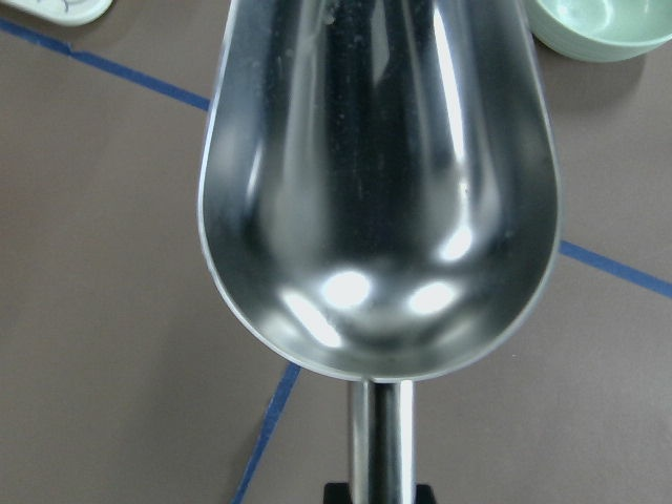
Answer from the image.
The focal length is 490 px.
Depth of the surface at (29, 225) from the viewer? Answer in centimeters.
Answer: approx. 35.5 cm
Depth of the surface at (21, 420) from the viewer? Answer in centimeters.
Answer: approx. 33.0 cm
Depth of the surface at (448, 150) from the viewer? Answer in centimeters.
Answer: approx. 13.4 cm
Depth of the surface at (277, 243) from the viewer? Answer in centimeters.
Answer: approx. 12.6 cm
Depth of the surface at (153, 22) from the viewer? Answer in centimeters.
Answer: approx. 38.5 cm
